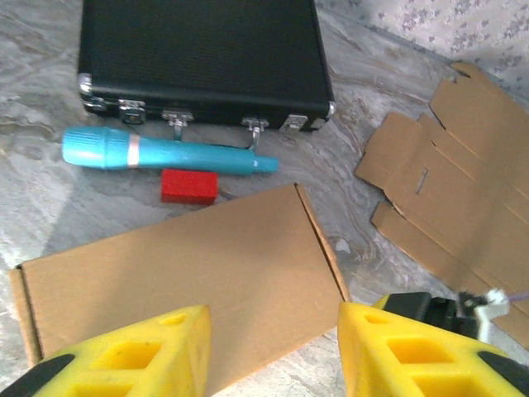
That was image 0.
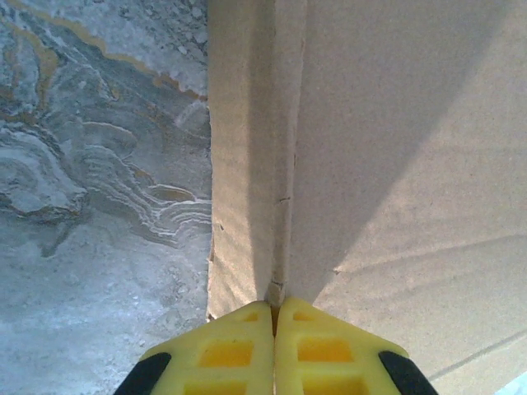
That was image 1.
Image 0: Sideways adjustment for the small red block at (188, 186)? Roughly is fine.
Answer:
That's 91 mm to the left.
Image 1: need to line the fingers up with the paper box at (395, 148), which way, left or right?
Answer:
Right for the paper box at (395, 148).
